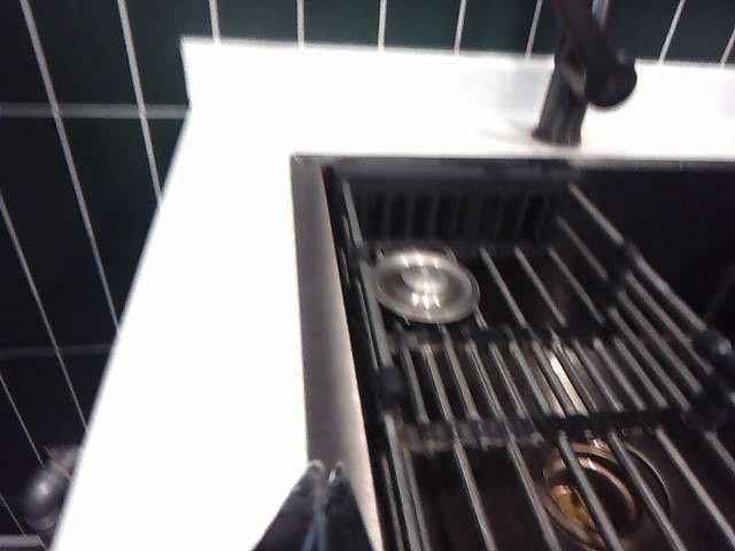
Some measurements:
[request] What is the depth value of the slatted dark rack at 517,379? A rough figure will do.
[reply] approximately 35cm
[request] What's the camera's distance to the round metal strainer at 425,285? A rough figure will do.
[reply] approximately 39cm
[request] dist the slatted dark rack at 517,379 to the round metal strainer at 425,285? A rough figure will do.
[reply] approximately 9cm
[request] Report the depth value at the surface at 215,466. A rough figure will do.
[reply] approximately 20cm
